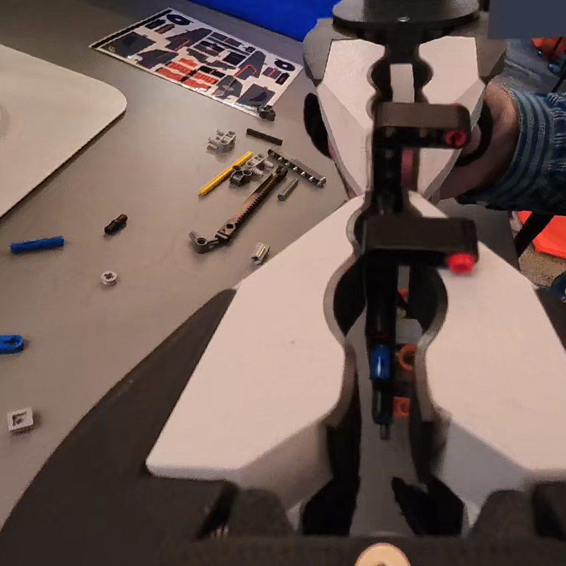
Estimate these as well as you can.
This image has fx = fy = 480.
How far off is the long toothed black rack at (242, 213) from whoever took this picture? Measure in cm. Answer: 34.2 centimeters.
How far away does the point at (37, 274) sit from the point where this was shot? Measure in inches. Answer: 11.2 inches.
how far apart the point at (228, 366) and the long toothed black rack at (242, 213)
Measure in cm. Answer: 26.7 centimeters.
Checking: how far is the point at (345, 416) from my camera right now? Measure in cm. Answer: 7.3 centimeters.
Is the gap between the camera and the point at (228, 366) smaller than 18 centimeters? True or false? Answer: True.
